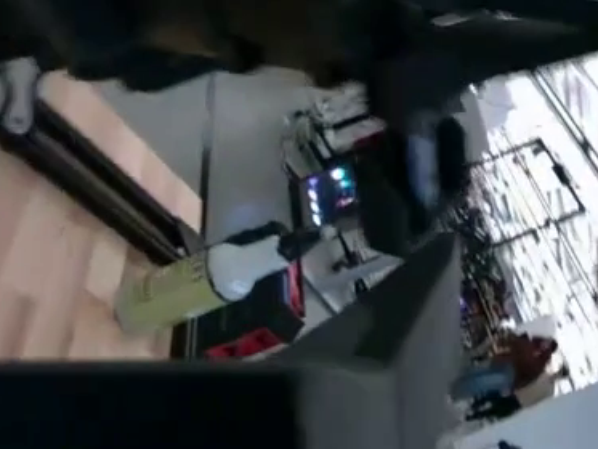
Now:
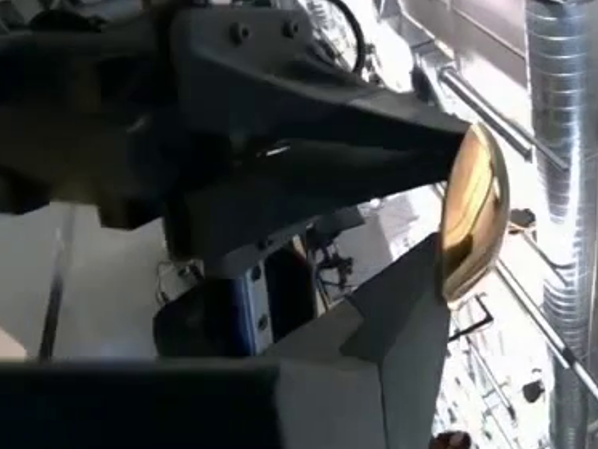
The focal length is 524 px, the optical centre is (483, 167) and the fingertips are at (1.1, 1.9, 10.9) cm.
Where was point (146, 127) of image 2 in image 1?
out of view
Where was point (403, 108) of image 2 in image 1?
out of view
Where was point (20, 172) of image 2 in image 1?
[246, 38]
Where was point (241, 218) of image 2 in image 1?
[420, 83]
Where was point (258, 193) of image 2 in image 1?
[438, 60]
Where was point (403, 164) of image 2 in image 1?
[571, 38]
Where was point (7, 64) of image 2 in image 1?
out of view
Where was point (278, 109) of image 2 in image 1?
out of view
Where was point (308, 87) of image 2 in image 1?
out of view
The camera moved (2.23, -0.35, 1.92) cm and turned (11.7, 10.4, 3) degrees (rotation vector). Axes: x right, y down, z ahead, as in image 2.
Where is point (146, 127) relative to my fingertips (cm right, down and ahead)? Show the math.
Same point in image 1: out of view, so can't triangulate
Depth ~ 14.4 cm
Right of the camera = (x - centre x) * depth / focal length = (146 - 483) * 14.4 / 524 = -9.3 cm
Down from the camera = (y - centre y) * depth / focal length = (127 - 167) * 14.4 / 524 = -1.1 cm
Offset = (right, down, depth) - fingertips = (-9.3, -1.1, 14.4) - (1.1, 1.9, 10.9) = (-10.4, -3.0, 3.5) cm
Would the fingertips close on that exact spot? no
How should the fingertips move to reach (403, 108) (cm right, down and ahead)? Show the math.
Same point in image 1: out of view, so can't triangulate
Depth ~ 14.7 cm
Right of the camera = (x - centre x) * depth / focal length = (403 - 483) * 14.7 / 524 = -2.2 cm
Down from the camera = (y - centre y) * depth / focal length = (108 - 167) * 14.7 / 524 = -1.7 cm
Offset = (right, down, depth) - fingertips = (-2.2, -1.7, 14.7) - (1.1, 1.9, 10.9) = (-3.3, -3.6, 3.8) cm
Would the fingertips close on that exact spot? no
